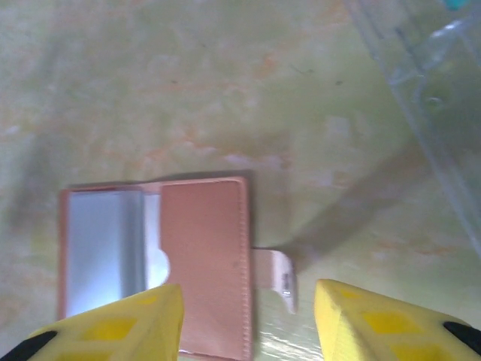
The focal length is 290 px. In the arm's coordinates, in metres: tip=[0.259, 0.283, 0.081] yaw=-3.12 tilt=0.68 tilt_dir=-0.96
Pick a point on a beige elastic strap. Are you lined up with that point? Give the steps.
Beige elastic strap: pixel (273, 268)
Going straight down, the gripper lands at: (301, 261)
Offset right in the picture ≈ -0.016 m
Offset up in the picture ≈ -0.004 m
Picture right, in the arm's axes = (cos(yaw), sin(yaw)) = (cos(-3.12), sin(-3.12)) = (-1.000, -0.022)
Picture up, in the arm's axes = (-sin(yaw), cos(yaw)) = (0.022, -1.000)
Move = offset right × picture right + offset up × picture up = -0.016 × (-1.000, -0.022) + (-0.004) × (0.022, -1.000) = (0.016, 0.004) m
Goal = tip + move = (0.259, 0.283) + (0.016, 0.004) = (0.275, 0.287) m
Length of the move = √(0.016² + 0.004²) = 0.016 m
Lined up (within 0.02 m)? 0.016 < 0.02, so yes
